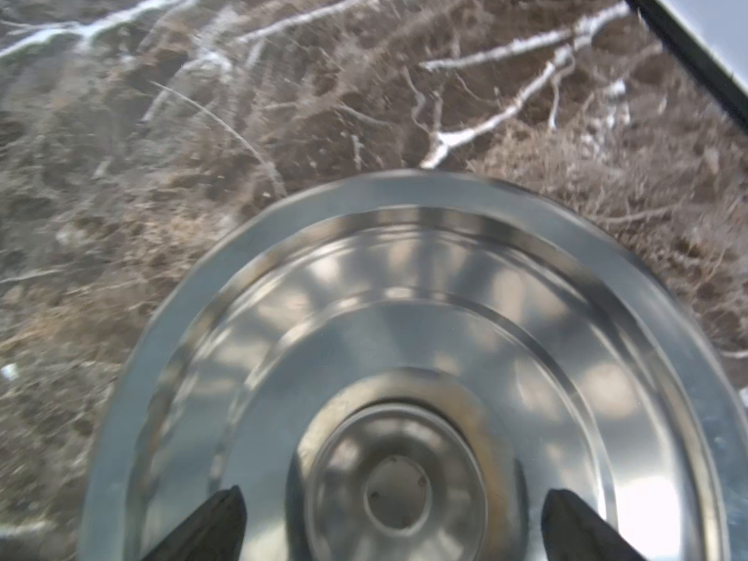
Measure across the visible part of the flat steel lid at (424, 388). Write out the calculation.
True span: about 25.0 cm
Edges: (115, 388), (733, 388)
Apparent span = 733 - 115 = 618 px
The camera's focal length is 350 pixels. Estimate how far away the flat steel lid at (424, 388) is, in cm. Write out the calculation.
Depth = focal length * true span / apparent span = 350 * 25.0 / 618 = 14.2 cm
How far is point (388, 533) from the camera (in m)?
0.118
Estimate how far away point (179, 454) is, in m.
0.143
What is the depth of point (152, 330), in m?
0.159
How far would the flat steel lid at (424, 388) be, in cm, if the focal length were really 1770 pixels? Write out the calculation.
Depth = focal length * true span / apparent span = 1770 * 25.0 / 618 = 71.6 cm
